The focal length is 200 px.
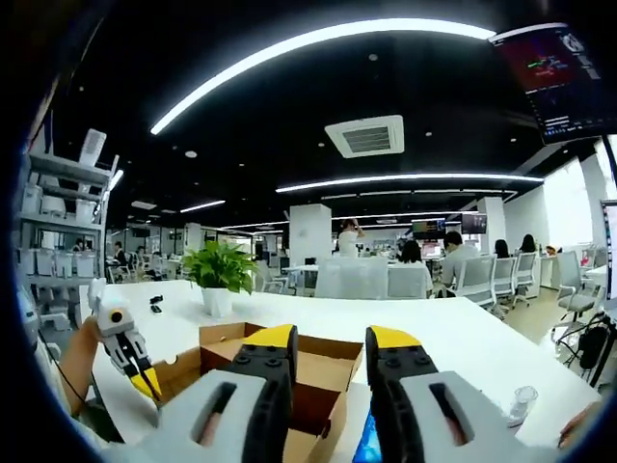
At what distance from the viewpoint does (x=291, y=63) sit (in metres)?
1.421

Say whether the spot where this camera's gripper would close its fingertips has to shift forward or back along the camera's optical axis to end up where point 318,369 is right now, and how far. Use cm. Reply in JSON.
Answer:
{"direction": "forward", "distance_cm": 17.3}

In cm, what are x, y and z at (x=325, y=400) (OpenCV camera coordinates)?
(0.0, 23.5, 21.7)

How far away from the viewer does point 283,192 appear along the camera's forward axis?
477.0 cm

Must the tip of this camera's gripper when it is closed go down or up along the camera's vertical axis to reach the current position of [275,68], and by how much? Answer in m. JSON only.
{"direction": "up", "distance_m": 1.708}

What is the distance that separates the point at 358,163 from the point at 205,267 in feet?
10.914

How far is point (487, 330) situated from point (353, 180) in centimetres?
385.7

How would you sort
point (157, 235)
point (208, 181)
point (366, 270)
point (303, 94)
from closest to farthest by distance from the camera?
point (366, 270) → point (303, 94) → point (208, 181) → point (157, 235)

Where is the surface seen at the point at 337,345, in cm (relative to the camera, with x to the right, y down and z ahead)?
(2.6, 23.1, 37.9)

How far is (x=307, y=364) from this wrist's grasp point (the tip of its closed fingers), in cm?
27.5

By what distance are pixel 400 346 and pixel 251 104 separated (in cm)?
263.2

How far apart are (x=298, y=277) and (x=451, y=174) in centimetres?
391.1

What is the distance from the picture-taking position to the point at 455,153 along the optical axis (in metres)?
2.873

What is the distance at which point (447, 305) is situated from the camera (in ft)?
2.739

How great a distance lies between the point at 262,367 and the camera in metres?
0.064

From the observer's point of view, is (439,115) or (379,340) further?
(439,115)

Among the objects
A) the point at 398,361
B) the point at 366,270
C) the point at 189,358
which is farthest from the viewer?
the point at 366,270

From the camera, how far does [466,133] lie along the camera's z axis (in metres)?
2.261

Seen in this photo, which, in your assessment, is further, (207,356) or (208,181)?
(208,181)

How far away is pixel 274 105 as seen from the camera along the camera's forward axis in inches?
79.54

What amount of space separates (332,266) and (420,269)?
82.6 cm

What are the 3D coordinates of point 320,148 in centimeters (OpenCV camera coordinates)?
(-7.5, -138.4, 302.3)

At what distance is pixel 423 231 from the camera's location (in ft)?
10.772

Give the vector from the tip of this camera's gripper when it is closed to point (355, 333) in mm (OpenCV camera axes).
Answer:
(92, 284, 512)

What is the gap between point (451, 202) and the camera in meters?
4.778

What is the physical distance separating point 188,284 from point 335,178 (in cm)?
349.3

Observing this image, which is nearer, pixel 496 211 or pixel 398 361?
pixel 398 361
